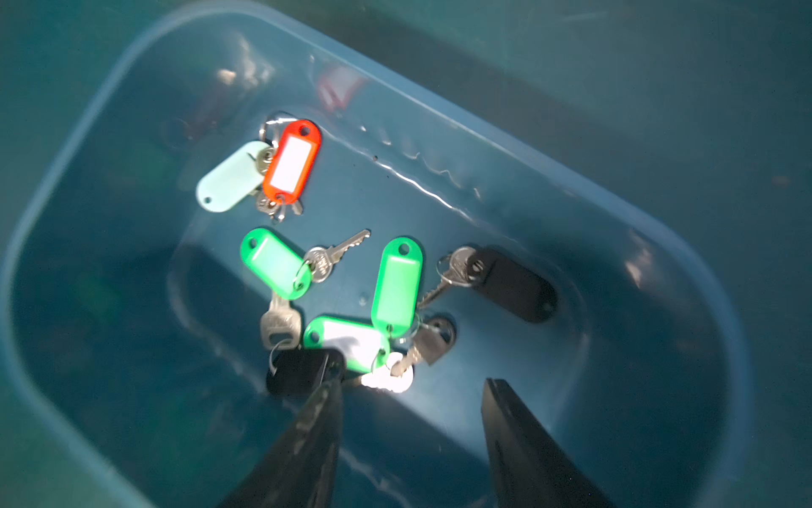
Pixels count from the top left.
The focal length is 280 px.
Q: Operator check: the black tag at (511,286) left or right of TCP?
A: right
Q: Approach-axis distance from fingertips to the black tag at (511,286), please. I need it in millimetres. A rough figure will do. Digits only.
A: 60
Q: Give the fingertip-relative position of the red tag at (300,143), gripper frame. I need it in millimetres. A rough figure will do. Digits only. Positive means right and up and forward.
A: [-64, 64, 103]
